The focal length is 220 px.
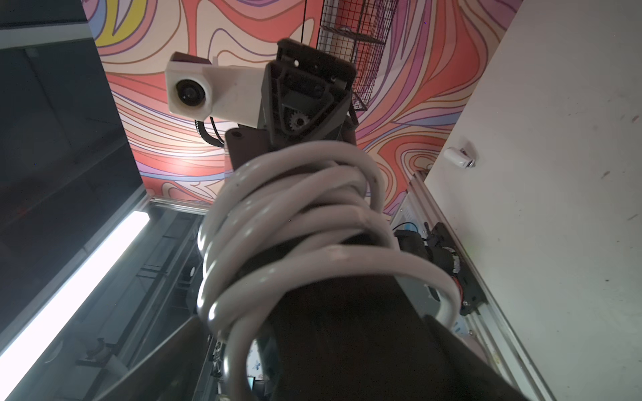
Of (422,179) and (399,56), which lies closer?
(399,56)

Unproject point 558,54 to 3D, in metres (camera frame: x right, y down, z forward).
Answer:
(0.397, -0.218, 0.359)

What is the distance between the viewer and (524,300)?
1.176 feet

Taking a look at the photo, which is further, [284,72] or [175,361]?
[284,72]

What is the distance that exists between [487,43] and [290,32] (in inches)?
18.34

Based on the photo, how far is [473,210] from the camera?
1.585 feet

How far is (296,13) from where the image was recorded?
50.7cm

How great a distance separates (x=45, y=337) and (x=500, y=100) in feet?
3.452

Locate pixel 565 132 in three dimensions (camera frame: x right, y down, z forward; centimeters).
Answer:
(38.1, -9.5, 33.4)

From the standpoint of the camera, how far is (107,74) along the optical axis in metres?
0.592

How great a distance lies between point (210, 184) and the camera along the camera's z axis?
2.593 feet

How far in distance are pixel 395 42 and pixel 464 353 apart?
63.7 cm

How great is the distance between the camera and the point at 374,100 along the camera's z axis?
0.620 metres

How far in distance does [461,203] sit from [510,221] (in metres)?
0.125

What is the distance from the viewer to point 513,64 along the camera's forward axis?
0.436 metres

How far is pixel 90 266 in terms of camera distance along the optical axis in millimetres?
583

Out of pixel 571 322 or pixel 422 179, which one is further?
pixel 422 179

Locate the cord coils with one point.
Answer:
[295,208]
